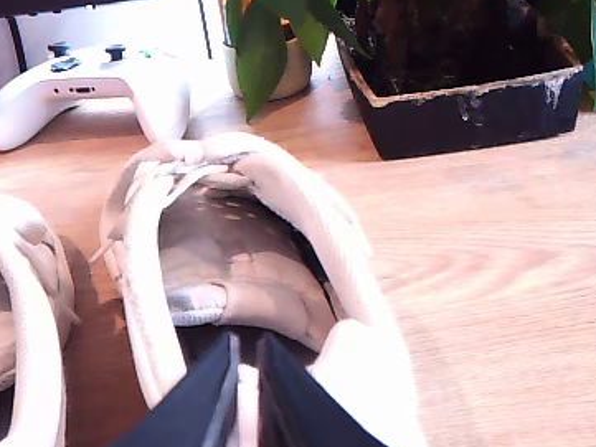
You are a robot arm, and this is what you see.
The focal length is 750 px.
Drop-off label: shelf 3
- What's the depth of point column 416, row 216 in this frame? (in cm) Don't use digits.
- Forty centimetres
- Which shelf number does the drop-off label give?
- Shelf 3
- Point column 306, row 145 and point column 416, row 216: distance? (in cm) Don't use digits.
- Eleven centimetres
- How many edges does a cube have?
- 12 edges
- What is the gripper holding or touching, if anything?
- The dark gripper fingers are right at the near end of a pale shoe, but it isn't clear whether they are touching it.
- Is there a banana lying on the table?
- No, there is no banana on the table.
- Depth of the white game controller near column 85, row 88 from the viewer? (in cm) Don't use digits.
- Fifty-two centimetres
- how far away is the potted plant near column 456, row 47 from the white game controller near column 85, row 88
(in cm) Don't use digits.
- Twenty-six centimetres
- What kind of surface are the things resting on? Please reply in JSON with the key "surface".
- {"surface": "light brown wood-grain tabletop"}
